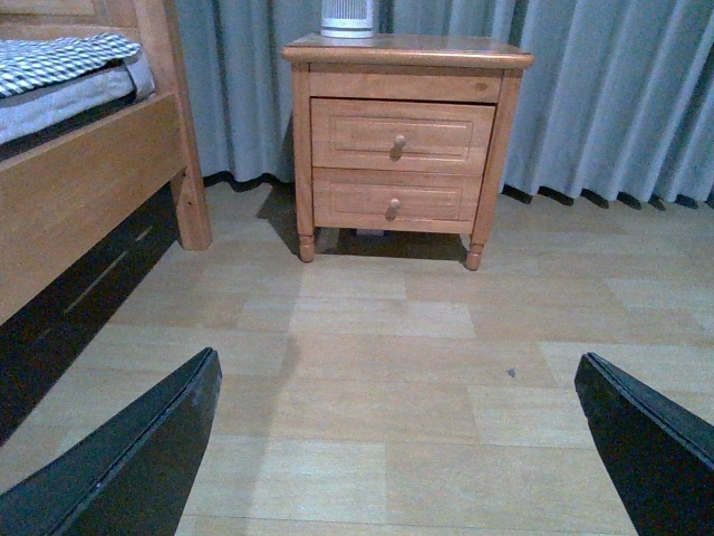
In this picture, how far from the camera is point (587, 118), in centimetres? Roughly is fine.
120 cm

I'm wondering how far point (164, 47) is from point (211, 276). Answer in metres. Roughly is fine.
0.49 m

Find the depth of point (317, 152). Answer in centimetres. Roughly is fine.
91 cm

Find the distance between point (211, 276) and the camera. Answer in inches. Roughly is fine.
42 in

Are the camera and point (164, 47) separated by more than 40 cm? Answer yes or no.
yes

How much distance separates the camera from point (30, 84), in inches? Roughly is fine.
24 in

